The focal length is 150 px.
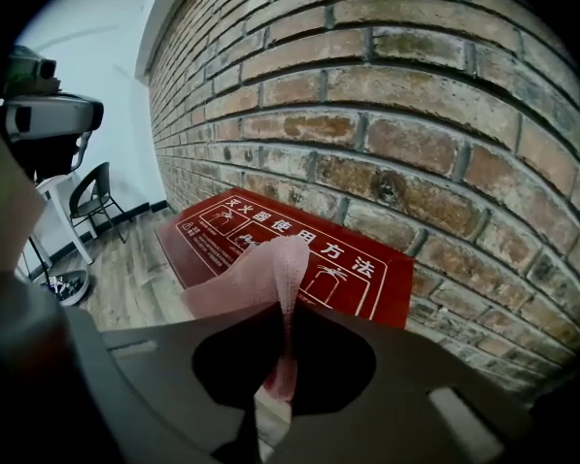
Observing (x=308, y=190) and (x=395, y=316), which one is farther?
(x=308, y=190)

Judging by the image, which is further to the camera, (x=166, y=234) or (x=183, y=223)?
(x=183, y=223)

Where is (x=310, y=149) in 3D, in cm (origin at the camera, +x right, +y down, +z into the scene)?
(3.1, -12.5, 20.1)

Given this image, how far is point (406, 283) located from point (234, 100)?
42.9 cm

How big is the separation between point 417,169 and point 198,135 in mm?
569

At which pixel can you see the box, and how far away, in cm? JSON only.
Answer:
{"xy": [347, 270], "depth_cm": 14.3}

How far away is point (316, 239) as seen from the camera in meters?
0.179

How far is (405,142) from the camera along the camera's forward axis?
4.88 inches

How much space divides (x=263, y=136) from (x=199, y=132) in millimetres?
311

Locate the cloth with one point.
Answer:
[264, 270]

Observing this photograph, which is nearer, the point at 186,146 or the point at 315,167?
the point at 315,167

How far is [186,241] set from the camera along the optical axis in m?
0.175

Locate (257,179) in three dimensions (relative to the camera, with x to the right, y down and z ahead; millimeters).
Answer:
(-68, -113, 299)

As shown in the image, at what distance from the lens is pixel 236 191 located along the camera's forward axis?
0.293 meters

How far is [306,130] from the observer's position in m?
0.191

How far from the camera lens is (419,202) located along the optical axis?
14.1 centimetres

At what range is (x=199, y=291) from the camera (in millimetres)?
120

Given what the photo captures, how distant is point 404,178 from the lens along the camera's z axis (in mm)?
142

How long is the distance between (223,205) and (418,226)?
301 mm
